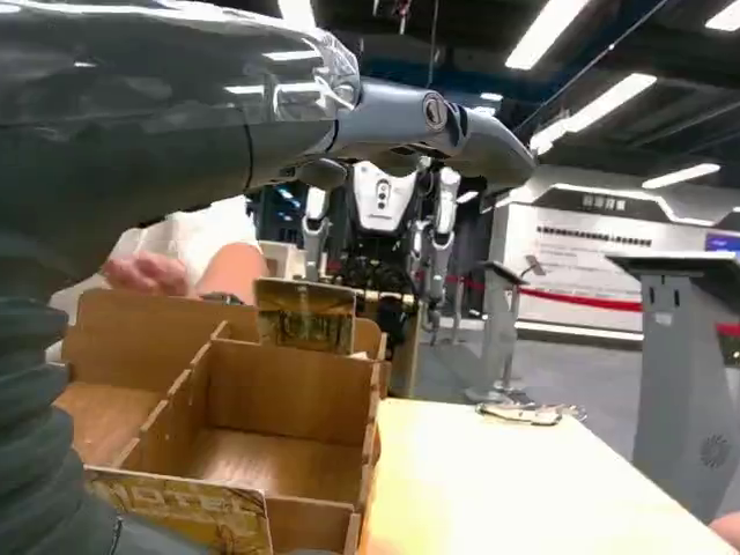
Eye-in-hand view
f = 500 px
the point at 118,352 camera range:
332 millimetres
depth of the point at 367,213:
2217 millimetres
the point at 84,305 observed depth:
333 millimetres
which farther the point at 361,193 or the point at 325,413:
The point at 361,193
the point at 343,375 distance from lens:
299 millimetres
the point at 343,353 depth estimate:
303 millimetres
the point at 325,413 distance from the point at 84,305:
173 millimetres
